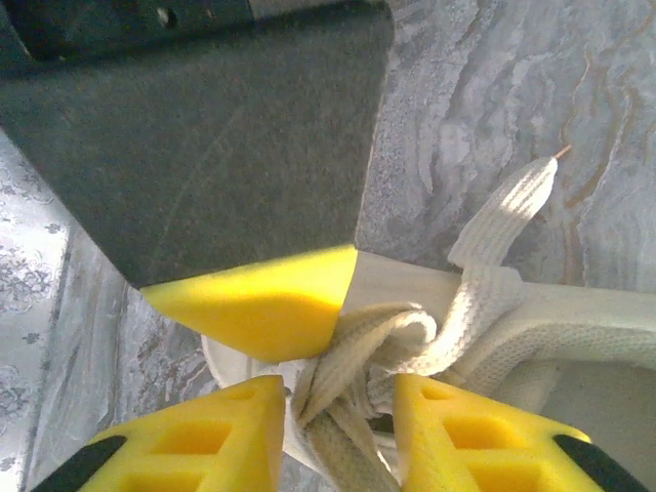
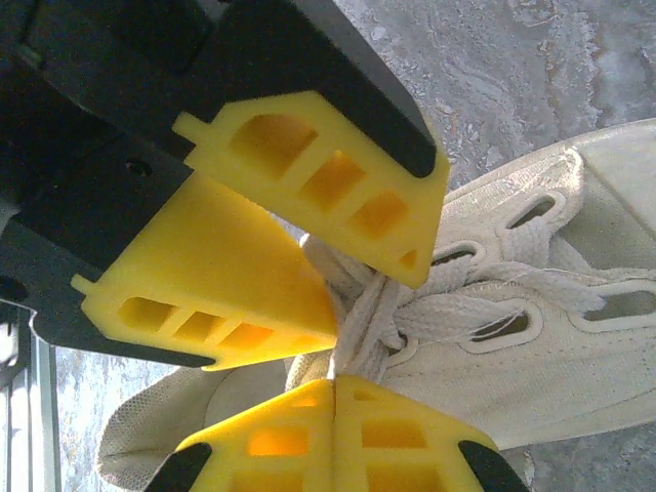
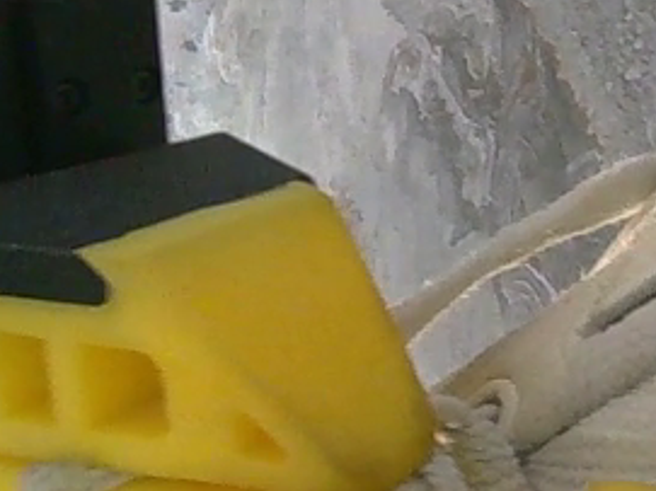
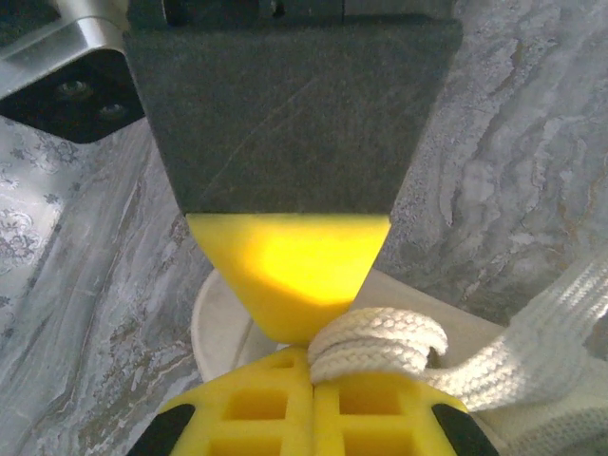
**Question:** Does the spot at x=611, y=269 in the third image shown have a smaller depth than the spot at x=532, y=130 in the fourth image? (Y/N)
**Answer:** Y

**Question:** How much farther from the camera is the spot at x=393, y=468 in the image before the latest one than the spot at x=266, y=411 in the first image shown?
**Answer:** 2.9cm

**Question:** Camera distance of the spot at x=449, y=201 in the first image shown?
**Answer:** roughly 19.3cm

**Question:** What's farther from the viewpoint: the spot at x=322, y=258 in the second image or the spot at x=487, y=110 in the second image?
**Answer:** the spot at x=487, y=110 in the second image

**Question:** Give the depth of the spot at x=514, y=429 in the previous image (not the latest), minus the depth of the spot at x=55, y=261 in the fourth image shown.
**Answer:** -25.5cm

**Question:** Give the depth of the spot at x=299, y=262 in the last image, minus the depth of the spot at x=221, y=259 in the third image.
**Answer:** -3.7cm

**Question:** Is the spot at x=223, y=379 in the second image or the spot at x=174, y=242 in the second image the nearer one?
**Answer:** the spot at x=174, y=242 in the second image

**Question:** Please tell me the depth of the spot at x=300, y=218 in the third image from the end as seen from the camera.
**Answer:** roughly 6.9cm

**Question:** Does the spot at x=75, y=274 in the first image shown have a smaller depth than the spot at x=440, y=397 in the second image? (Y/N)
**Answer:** N

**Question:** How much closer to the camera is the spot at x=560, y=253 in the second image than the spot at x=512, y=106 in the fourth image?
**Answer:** 8.1cm

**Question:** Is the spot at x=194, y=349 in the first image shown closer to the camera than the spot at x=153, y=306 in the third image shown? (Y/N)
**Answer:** N

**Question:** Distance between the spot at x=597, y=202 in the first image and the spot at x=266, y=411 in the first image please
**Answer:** roughly 15.2cm

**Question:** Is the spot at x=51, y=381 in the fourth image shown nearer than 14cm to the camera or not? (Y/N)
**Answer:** N

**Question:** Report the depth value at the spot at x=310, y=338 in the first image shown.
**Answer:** roughly 8.3cm

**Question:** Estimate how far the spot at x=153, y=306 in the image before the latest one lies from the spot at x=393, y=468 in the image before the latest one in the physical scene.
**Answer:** roughly 3.0cm

